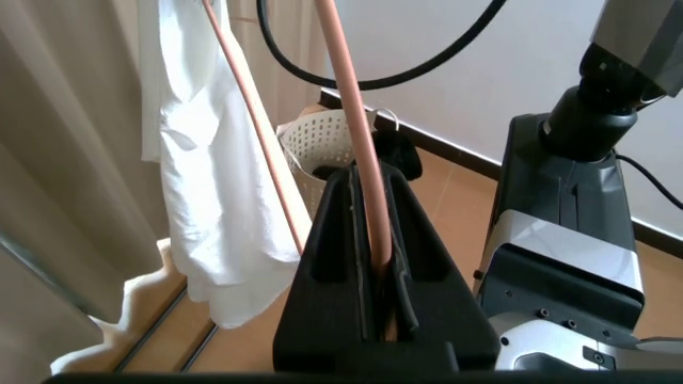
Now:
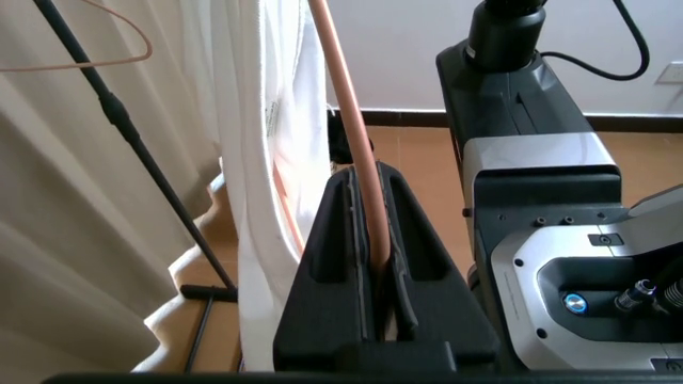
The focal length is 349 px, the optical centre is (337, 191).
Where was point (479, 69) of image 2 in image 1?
[548, 147]
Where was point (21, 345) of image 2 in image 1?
[57, 218]
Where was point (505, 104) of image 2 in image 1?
[559, 190]
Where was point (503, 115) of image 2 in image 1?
[552, 200]
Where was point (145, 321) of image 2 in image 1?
[158, 242]
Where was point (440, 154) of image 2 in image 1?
[483, 205]
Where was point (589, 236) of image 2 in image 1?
[584, 347]
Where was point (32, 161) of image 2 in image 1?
[126, 70]
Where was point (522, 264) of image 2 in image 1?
[507, 343]
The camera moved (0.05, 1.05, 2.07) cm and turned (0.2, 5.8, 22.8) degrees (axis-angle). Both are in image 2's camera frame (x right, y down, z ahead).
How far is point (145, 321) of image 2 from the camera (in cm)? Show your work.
Same point in image 1: (158, 242)
Lens distortion: small
Corrected for the turn = (158, 242) rotated by (-0.2, -5.8, -22.8) degrees = (148, 322)
Shift in x = 148 − 145 = 3 px, too small to triangulate
Depth ≈ 112.8 cm
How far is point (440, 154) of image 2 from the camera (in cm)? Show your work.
Same point in image 1: (483, 205)
Lens distortion: small
Corrected for the turn = (483, 205) rotated by (-0.2, -5.8, -22.8) degrees = (438, 157)
Shift in y = 157 − 154 = 3 px, too small to triangulate
Depth ≈ 161.6 cm
